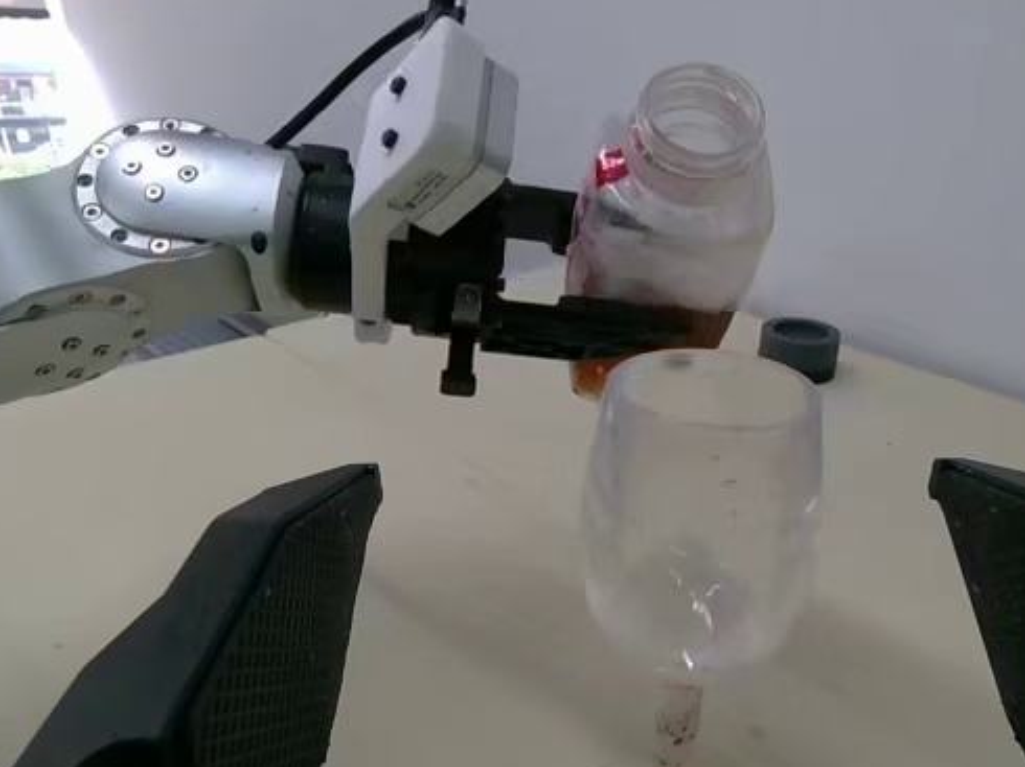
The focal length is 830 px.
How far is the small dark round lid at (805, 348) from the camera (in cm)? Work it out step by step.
Physical size ≈ 6.0 cm
Edges: (761, 338), (838, 357)
Size in pixels = √((838 − 761)² + (357 − 338)²) = 79 px
Distance from the camera = focal length × physical size / size in pixels = 830 × 6.0 / 79 = 63.0 cm
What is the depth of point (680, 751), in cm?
27.3
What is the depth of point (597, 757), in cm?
30.9
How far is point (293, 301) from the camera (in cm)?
26.9
